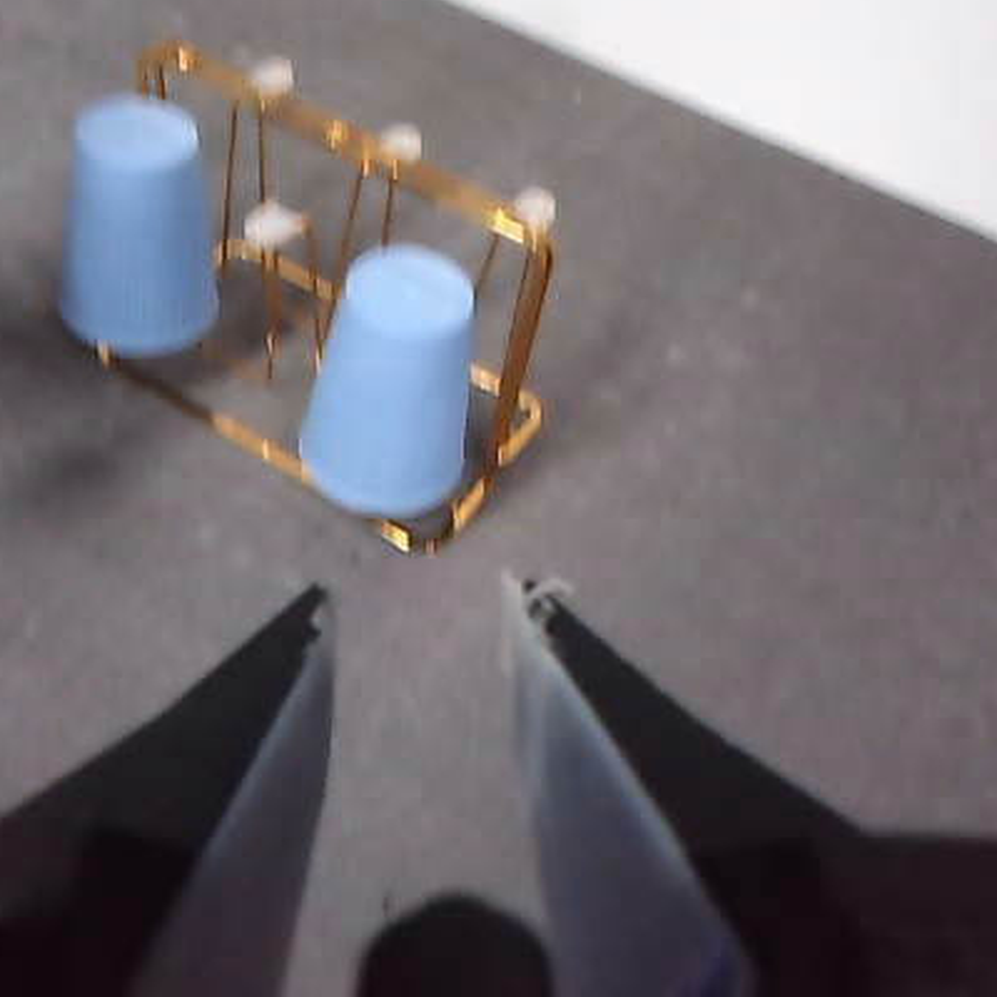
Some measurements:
(1) how wide the blue cup at [135, 272] is, in millimeters? Just the number.
Solution: 65
(2) Work out how far the blue cup at [135, 272] is from the camera's viewpoint. Measure in millimeters. Just the number.
Solution: 531
(3) What's the biggest dimension of the blue cup at [135, 272], in millimeters? Just the number.
Solution: 128
